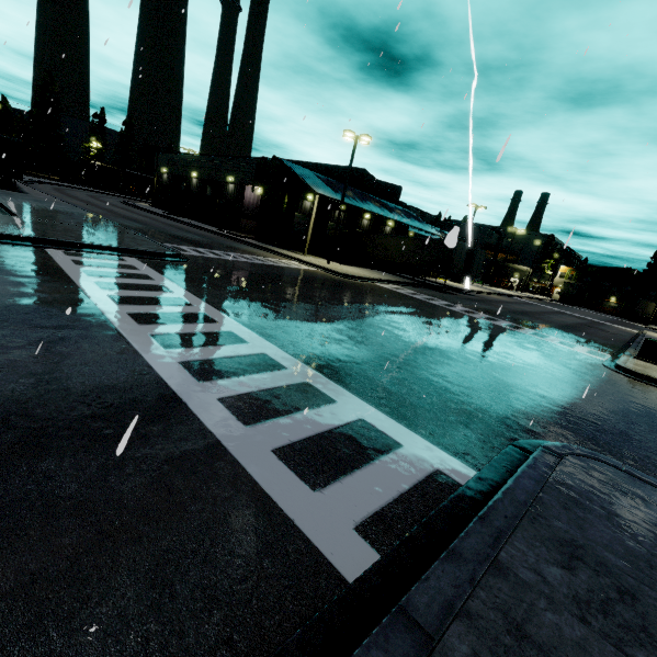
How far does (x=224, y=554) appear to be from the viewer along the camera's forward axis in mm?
2956

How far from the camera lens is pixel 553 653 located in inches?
98.9

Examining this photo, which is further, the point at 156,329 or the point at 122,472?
the point at 156,329

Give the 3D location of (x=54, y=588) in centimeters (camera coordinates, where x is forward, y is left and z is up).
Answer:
(243, 191, -181)

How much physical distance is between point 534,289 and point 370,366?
253 feet

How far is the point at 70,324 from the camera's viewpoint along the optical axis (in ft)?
22.1

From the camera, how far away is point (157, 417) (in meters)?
4.56

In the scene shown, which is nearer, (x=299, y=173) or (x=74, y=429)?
(x=74, y=429)

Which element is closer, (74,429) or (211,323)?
(74,429)

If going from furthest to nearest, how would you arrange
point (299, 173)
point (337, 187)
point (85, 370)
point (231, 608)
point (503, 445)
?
point (337, 187)
point (299, 173)
point (503, 445)
point (85, 370)
point (231, 608)

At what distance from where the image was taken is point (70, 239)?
44.2ft

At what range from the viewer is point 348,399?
20.8 ft

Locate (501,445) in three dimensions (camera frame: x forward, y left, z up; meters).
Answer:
(5.98, -2.97, -2.01)

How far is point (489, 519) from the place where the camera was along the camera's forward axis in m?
3.70

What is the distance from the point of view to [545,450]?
555cm

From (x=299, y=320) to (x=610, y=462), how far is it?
7.90 metres

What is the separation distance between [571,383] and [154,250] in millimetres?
16718

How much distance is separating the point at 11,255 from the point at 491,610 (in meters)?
13.9

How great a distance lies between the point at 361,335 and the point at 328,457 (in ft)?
21.6

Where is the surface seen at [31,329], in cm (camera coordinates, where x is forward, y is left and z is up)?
(613, 516, -2)

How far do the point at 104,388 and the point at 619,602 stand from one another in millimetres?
6195

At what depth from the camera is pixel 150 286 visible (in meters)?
10.6

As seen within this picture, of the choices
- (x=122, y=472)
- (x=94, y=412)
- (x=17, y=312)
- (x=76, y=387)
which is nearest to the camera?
(x=122, y=472)
